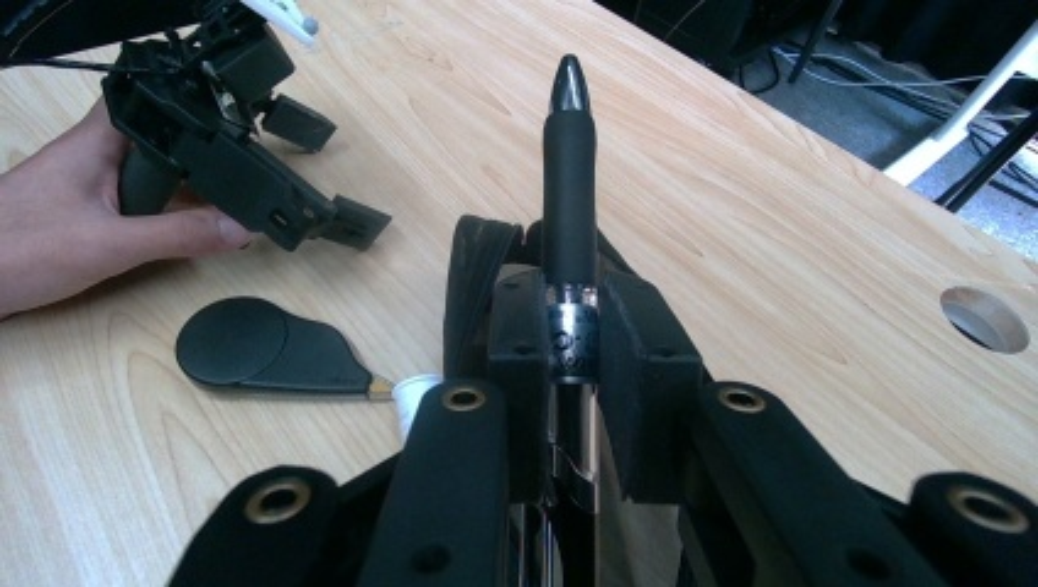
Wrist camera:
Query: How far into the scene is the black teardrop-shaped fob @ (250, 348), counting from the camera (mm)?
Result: 241 mm
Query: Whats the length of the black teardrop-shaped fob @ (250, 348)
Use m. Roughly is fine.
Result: 0.08 m
